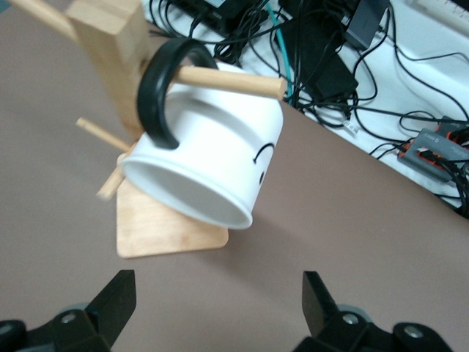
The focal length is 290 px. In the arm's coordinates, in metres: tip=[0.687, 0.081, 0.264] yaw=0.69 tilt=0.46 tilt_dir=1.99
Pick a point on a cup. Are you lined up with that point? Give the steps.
Cup: pixel (212, 154)
Where the gripper would land: (207, 285)
Error right in the picture ≈ -0.005 m
Error up in the picture ≈ 0.071 m
Picture right, in the arm's axes = (cos(yaw), sin(yaw)) = (cos(0.69), sin(0.69)) = (0.771, 0.637)
Picture up, in the arm's axes = (-sin(yaw), cos(yaw)) = (-0.637, 0.771)
Move = error right * picture right + error up * picture up = -0.005 * (0.771, 0.637) + 0.071 * (-0.637, 0.771) = (-0.049, 0.052) m
Target = tip + move = (0.687, 0.081) + (-0.049, 0.052) = (0.638, 0.133) m
Distance to move = sqrt((-0.049)^2 + 0.052^2) = 0.071 m
Lined up (within 0.02 m)? 0.071 >= 0.02, so no
